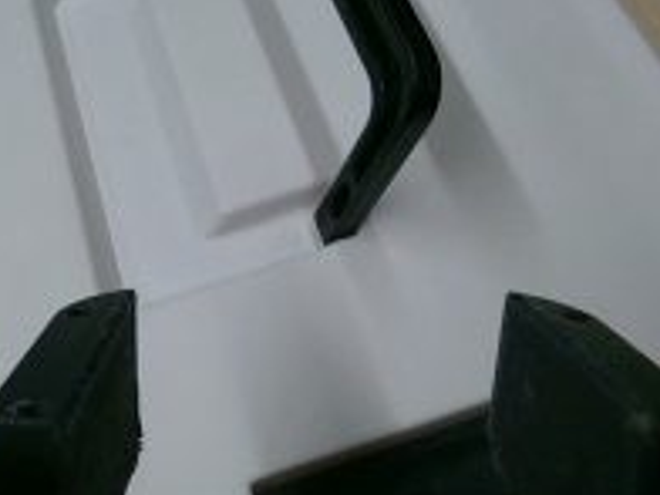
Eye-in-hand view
Using depth, how far is the surface at 106,271 from the surface at 658,196? A rough figure will do.
About 5 inches
Is the surface at 624,25 less than 9 inches away from where the picture was taken? Yes or no?
Yes
What's the distance from my viewpoint to the surface at 590,365? A rough figure will do.
About 3 inches
how far away is the surface at 271,170 from the camera in this shot
A rough figure will do.
About 7 inches
At what distance from the camera does the surface at 227,99 appear? A rough figure will do.
About 7 inches
Tell me how far into the scene the surface at 106,271 sits, measured from the camera. A rough figure will do.
About 7 inches
Looking at this photo, what's the depth of the surface at 658,196? A rough figure will do.
About 7 inches
